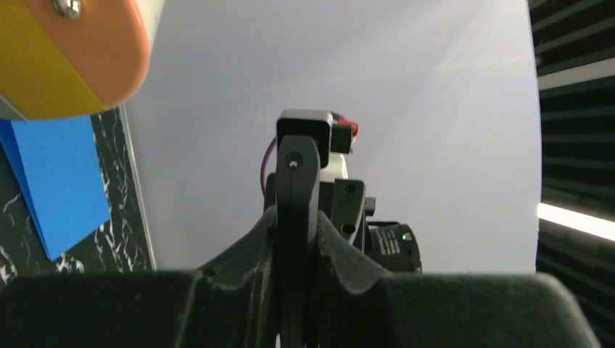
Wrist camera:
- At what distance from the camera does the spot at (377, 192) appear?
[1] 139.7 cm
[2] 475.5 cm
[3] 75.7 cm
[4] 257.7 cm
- [3] 75.7 cm
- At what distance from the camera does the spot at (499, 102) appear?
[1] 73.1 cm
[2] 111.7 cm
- [1] 73.1 cm
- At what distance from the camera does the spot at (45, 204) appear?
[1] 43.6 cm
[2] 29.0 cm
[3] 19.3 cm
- [1] 43.6 cm
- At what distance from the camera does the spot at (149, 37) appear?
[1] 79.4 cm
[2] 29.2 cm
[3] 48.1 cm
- [2] 29.2 cm
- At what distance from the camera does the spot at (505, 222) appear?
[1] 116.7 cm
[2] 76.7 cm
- [2] 76.7 cm
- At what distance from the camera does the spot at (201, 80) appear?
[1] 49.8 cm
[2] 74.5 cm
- [2] 74.5 cm
